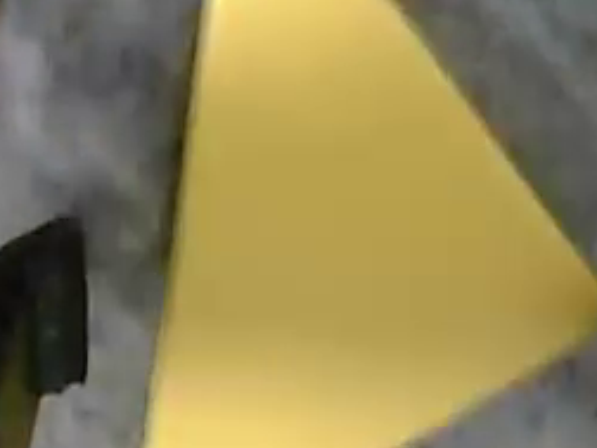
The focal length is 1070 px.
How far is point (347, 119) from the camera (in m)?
0.104
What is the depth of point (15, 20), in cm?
11.0
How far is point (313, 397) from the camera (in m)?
0.114
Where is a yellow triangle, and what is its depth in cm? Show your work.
Position in the image: (335, 231)
Edges: (175, 200), (581, 254)
Span in pixels = sqrt((581 - 175)^2 + (254 - 200)^2) = 410 px
Physical span ≈ 4.2 cm
Depth = focal length * physical span / span in pixels = 1070 * 4.2 / 410 = 11.0 cm
